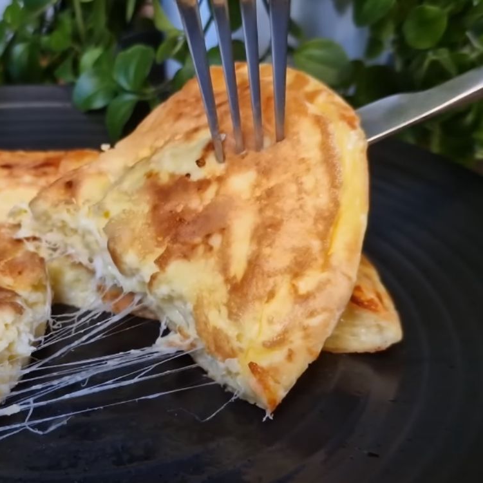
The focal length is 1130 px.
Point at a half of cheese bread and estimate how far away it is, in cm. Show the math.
Location: (228, 228)
Edges: (42, 190), (358, 262)
Apparent size = √((358 − 42)² + (262 − 190)²) = 324 px
Actual size ≈ 8.9 cm
Depth = focal length × actual size ÷ apparent size = 1130 × 8.9 ÷ 324 = 31.0 cm
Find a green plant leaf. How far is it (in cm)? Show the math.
Location: (323, 61)
Edges: (297, 47), (348, 74)
Apparent size = √((348 − 297)² + (74 − 47)²) = 58 px
Actual size ≈ 1.9 cm
Depth = focal length × actual size ÷ apparent size = 1130 × 1.9 ÷ 58 = 37.0 cm
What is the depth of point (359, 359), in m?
0.304
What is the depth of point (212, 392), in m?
0.302
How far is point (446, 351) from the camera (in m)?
0.298
